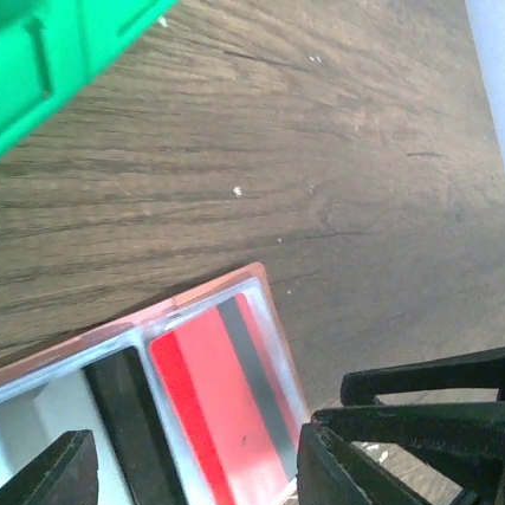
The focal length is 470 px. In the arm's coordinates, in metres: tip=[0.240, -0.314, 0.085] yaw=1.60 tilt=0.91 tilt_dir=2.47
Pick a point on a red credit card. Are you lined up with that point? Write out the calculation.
Red credit card: at (212, 360)
Spot straight below the gripper: (49, 433)
Gap right in the picture ~ 0.062 m
Gap up in the picture ~ 0.025 m
Picture right, in the arm's axes = (cos(yaw), sin(yaw)) = (cos(1.60), sin(1.60)) = (-0.029, 1.000)
Picture up, in the arm's axes = (-sin(yaw), cos(yaw)) = (-1.000, -0.029)
Move = gap right * picture right + gap up * picture up = 0.062 * (-0.029, 1.000) + 0.025 * (-1.000, -0.029) = (-0.027, 0.061) m
Target = tip + move = (0.240, -0.314) + (-0.027, 0.061) = (0.213, -0.253) m
Distance to move = sqrt((-0.027)**2 + 0.061**2) = 0.067 m
Lined up (within 0.02 m)? 0.067 >= 0.02, so no
